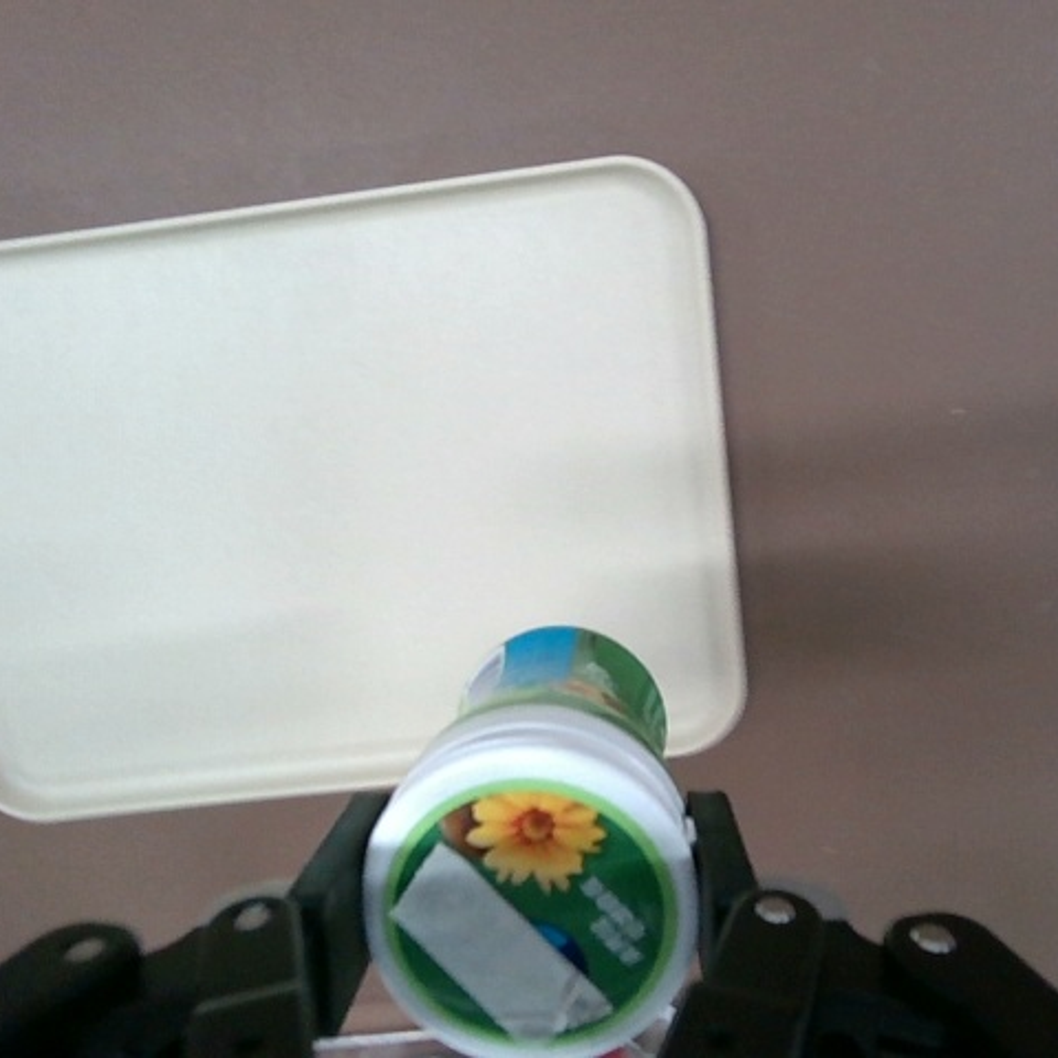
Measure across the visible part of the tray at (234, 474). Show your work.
Actual size ~ 27.2 cm
Edge pixels: (273, 205), (336, 790)
Apparent size = sqrt((336 - 273)**2 + (790 - 205)**2) = 588 px
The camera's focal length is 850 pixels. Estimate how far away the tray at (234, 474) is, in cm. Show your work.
Depth = focal length * actual size / apparent size = 850 * 27.2 / 588 = 39.3 cm
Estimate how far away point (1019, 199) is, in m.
0.35
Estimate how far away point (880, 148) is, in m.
0.34
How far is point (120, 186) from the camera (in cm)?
35.1
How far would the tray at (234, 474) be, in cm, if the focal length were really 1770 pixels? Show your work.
Depth = focal length * actual size / apparent size = 1770 * 27.2 / 588 = 81.9 cm
